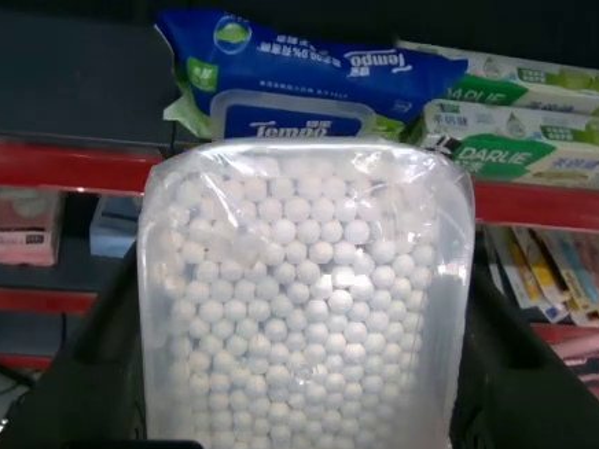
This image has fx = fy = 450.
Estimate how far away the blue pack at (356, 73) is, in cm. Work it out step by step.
Actual size: about 18.6 cm
Edges: (177, 73), (463, 73)
Size in the image = 463 - 177 = 286 px
Depth = focal length * actual size / size in the image = 450 * 18.6 / 286 = 29.3 cm
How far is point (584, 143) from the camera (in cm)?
35.8
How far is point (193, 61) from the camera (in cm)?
28.5
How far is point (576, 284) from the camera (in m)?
0.819
